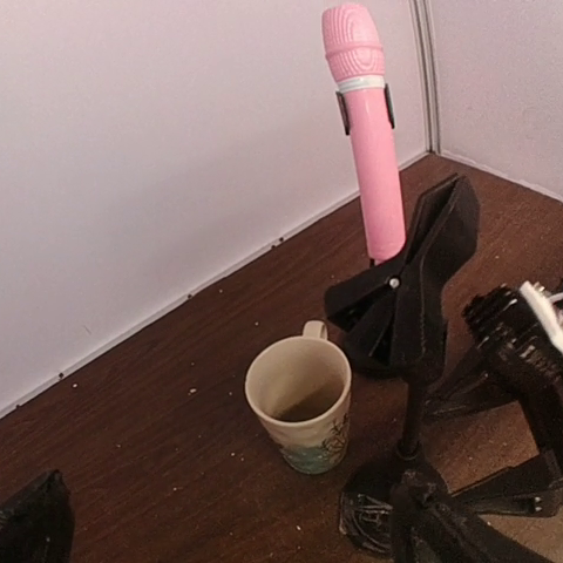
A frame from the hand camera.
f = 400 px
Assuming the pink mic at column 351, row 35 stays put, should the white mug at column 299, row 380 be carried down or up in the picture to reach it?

up

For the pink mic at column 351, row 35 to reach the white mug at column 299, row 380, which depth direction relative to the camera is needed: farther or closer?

farther

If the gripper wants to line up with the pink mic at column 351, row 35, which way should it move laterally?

right

